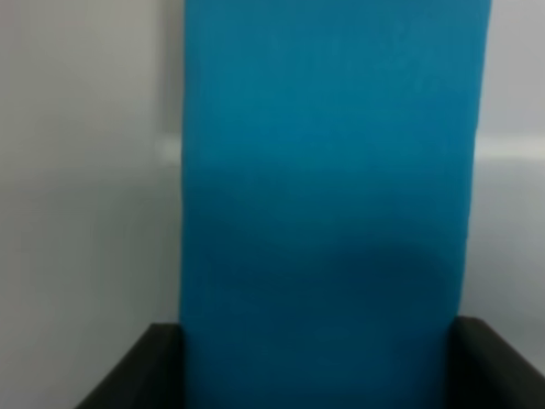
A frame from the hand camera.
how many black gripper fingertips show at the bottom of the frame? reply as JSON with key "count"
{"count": 2}
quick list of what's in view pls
blue flat piece, two black gripper tips, pale grey surface
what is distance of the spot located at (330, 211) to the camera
The camera is 108 millimetres from the spot located at (330, 211).
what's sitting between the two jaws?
A flat blue piece is between the two jaws.
